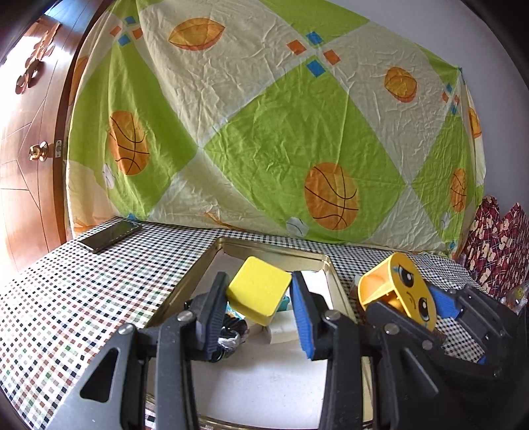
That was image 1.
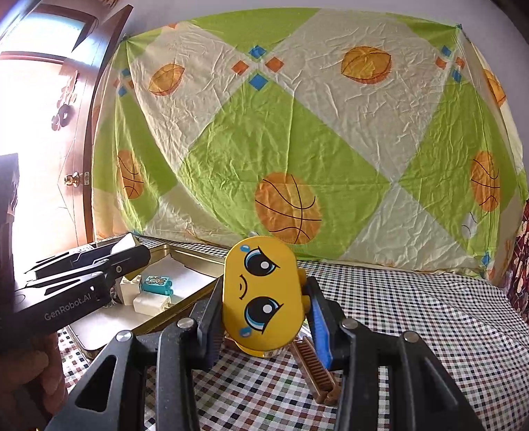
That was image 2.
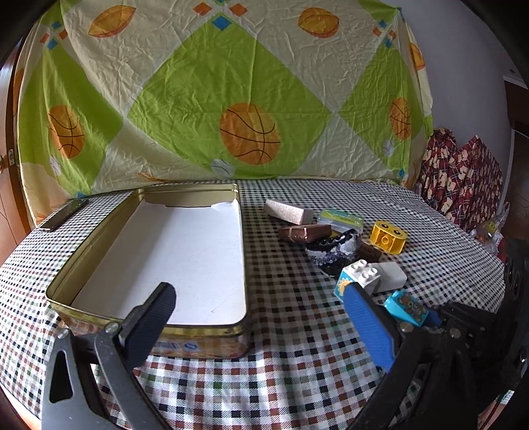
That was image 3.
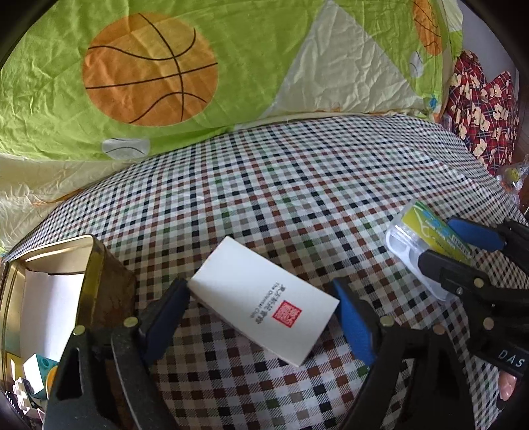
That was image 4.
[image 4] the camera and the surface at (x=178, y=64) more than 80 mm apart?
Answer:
yes
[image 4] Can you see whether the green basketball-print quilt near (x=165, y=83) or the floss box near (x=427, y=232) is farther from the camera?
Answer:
the green basketball-print quilt
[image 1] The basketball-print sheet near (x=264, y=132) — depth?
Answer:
399 mm
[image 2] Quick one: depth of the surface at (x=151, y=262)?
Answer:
392 mm
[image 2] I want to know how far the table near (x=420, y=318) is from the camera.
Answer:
249 mm
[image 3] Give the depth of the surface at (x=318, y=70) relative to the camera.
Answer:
400 mm
